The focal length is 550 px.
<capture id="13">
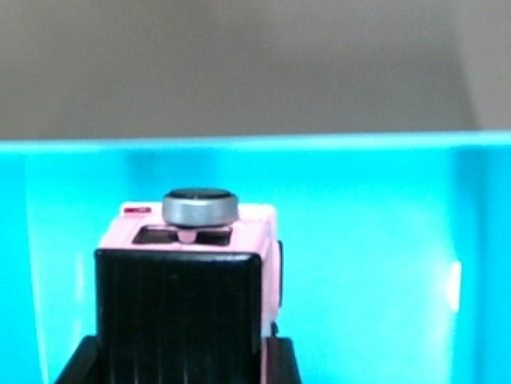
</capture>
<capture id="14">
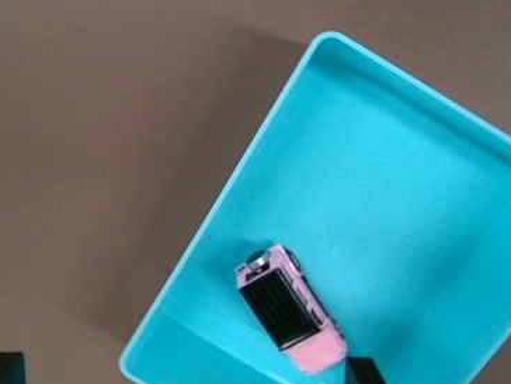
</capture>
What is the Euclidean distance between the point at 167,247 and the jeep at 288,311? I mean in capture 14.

13.2 centimetres

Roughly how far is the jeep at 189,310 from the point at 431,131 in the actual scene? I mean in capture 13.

23.1 centimetres

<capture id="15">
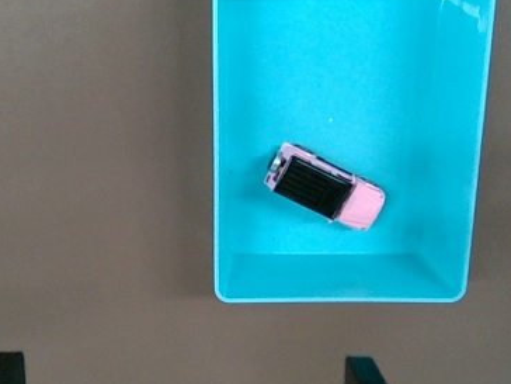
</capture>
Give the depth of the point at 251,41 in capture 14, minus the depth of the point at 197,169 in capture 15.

-12.3 centimetres

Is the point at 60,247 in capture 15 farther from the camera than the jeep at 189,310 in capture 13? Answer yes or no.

yes

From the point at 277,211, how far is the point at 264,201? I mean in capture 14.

1.5 centimetres

